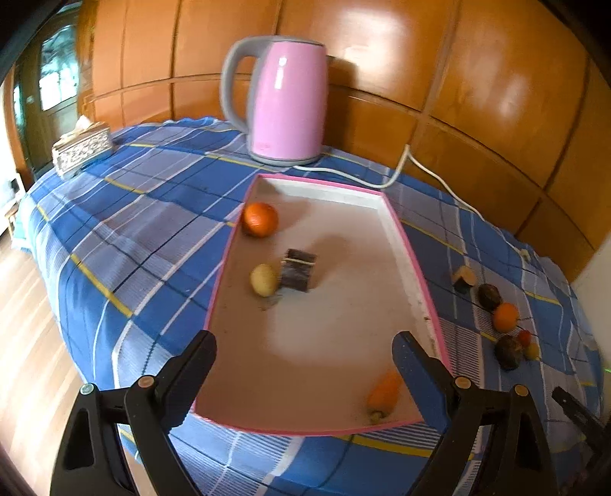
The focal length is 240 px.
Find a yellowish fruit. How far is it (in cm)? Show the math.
Location: (264, 279)
Edge pixels: (263, 263), (263, 297)
Size in pixels = 297 - 263 = 34 px
Actual size ~ 2.9 cm
Distance = focal length * actual size / size in pixels = 240 * 2.9 / 34 = 20.5 cm
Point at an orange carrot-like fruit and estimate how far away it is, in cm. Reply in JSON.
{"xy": [384, 393], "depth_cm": 14.4}
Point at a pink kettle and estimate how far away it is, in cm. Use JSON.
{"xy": [285, 103], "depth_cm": 31.6}
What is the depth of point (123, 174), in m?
0.341
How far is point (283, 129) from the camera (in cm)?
34.8
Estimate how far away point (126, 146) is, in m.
0.447
